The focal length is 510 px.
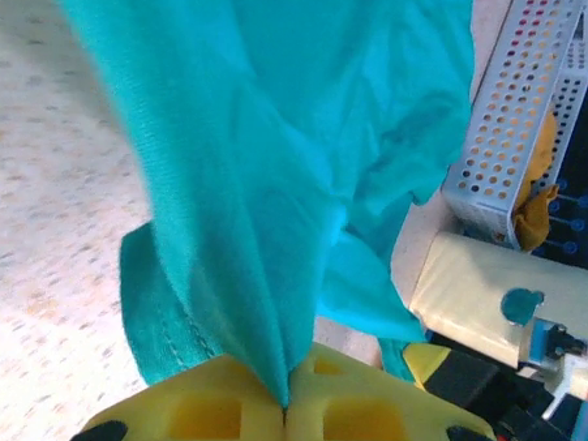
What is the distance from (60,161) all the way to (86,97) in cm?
2.8

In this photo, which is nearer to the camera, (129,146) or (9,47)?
(9,47)

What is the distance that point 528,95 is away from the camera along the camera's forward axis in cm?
57.9

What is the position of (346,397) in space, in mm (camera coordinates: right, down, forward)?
(7, 24, 72)

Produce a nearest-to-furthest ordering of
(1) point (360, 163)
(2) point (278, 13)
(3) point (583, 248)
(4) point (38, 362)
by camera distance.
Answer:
(4) point (38, 362) → (2) point (278, 13) → (1) point (360, 163) → (3) point (583, 248)

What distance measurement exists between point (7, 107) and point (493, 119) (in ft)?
1.776

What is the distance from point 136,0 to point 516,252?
0.561m

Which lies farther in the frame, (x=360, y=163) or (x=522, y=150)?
(x=522, y=150)

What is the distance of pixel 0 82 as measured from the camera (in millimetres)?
175

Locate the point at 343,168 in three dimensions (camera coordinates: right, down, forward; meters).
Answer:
(0.036, -0.038, 0.376)

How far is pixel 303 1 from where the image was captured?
0.292 meters

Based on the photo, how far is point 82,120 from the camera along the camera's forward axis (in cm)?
20.6

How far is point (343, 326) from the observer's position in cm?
48.4

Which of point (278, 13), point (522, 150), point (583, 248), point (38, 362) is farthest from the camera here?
point (583, 248)

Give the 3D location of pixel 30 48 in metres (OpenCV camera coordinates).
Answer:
(-0.097, -0.063, 0.179)

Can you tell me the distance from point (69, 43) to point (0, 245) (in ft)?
0.273

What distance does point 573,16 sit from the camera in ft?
1.895

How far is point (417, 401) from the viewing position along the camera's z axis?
2.80 inches

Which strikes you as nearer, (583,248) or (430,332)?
(430,332)

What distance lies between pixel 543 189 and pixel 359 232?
1.464ft

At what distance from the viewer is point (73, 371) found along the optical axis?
242 millimetres

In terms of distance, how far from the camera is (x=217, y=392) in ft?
0.238

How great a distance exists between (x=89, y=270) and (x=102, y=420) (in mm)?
180
